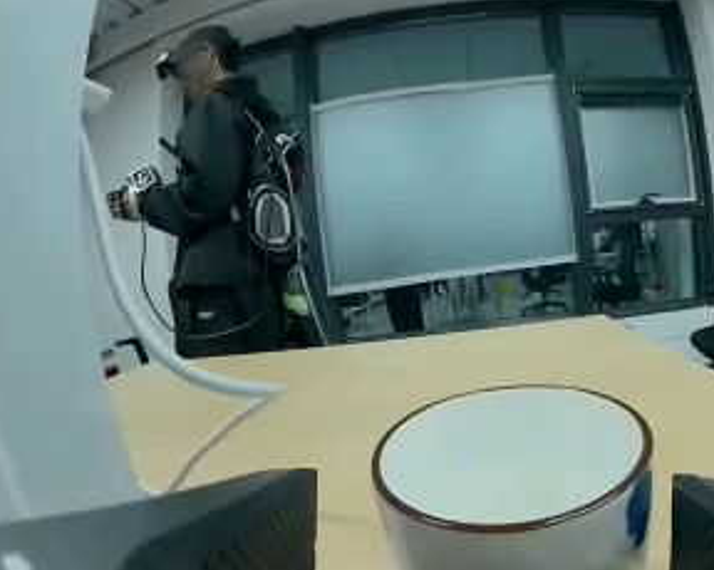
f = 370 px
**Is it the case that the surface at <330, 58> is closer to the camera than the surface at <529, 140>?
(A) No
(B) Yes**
(A) No

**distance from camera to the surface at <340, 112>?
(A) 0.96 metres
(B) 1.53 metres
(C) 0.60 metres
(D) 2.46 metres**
(D) 2.46 metres

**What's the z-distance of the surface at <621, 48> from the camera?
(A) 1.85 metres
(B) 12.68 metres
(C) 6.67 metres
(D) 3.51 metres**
(A) 1.85 metres

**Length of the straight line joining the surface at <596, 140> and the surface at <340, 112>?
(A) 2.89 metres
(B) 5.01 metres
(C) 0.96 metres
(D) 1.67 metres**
(D) 1.67 metres

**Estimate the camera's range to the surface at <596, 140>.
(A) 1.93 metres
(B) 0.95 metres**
(A) 1.93 metres

